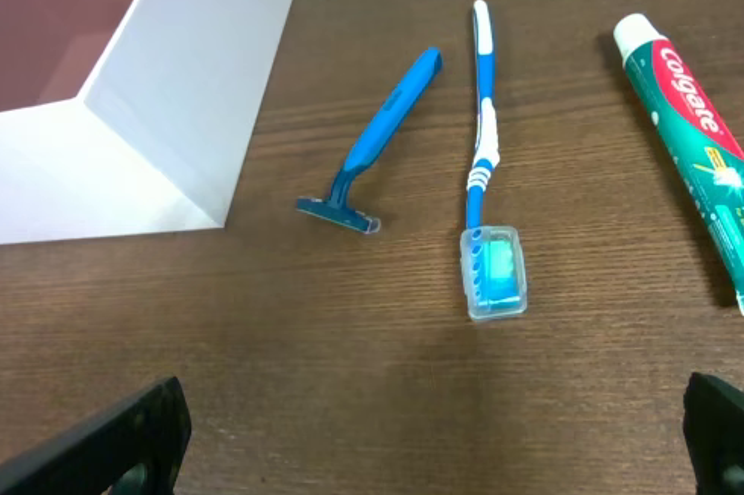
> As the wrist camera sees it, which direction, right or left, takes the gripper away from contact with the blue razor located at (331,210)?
Right
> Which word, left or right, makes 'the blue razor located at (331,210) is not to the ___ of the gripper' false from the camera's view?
Left
